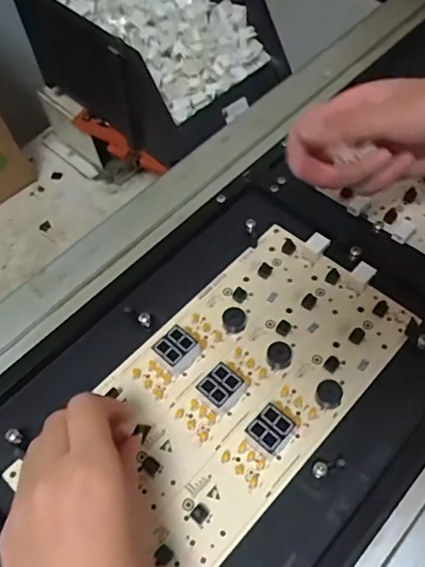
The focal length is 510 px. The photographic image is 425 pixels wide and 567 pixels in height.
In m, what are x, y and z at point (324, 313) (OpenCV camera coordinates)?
(0.079, 0.022, 0.354)

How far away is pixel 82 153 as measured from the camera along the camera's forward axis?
0.614 m

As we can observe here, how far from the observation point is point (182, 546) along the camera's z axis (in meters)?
0.281

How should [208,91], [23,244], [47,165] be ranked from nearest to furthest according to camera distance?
[208,91], [23,244], [47,165]

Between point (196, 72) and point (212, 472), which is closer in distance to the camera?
point (212, 472)

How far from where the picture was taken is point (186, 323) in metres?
0.357

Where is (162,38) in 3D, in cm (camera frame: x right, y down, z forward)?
(-4.6, -22.6, 48.0)

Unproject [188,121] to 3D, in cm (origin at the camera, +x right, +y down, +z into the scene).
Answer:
(-2.2, -14.6, 46.5)

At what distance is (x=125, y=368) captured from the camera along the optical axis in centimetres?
34.4

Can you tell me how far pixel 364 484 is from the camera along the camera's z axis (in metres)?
0.290

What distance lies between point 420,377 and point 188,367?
0.496ft

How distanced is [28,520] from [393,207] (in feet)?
1.096

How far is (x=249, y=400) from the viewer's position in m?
0.323

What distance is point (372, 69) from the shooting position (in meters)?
0.480

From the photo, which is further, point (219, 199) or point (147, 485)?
point (219, 199)

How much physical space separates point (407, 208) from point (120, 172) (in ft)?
1.092

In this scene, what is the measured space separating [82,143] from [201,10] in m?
0.209

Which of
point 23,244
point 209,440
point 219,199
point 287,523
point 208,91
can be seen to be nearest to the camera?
point 287,523

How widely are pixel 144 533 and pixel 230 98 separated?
37.8cm

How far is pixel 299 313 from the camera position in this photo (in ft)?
1.170

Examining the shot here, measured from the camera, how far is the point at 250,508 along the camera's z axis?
289 mm

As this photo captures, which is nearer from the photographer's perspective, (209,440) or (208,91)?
(209,440)

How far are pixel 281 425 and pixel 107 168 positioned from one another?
404 millimetres
